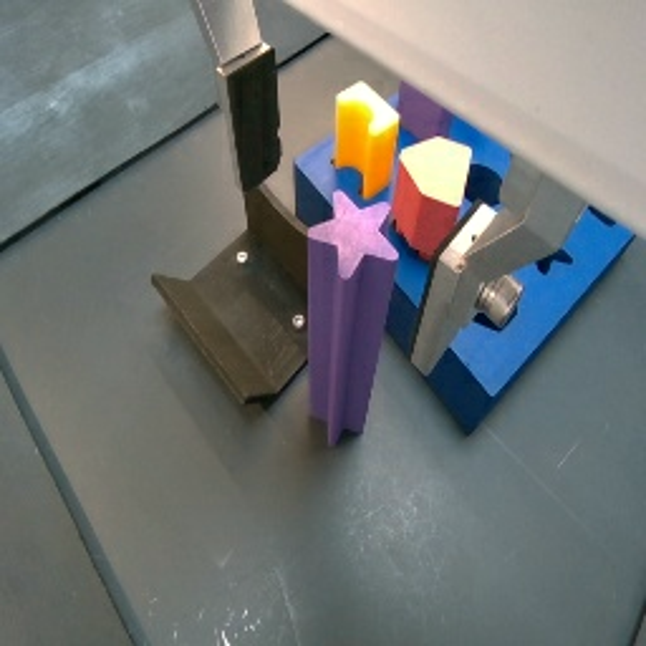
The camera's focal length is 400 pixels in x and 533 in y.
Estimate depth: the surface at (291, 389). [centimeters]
Its depth is about 31.6 centimeters.
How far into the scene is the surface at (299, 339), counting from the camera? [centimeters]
32.8 centimeters, roughly.
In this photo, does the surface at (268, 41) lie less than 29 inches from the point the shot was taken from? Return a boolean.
True
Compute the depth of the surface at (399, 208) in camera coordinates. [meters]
0.301 meters from the camera.
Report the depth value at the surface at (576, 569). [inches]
About 10.2 inches from the camera.
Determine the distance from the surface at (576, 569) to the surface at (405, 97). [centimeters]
~31.3 centimeters
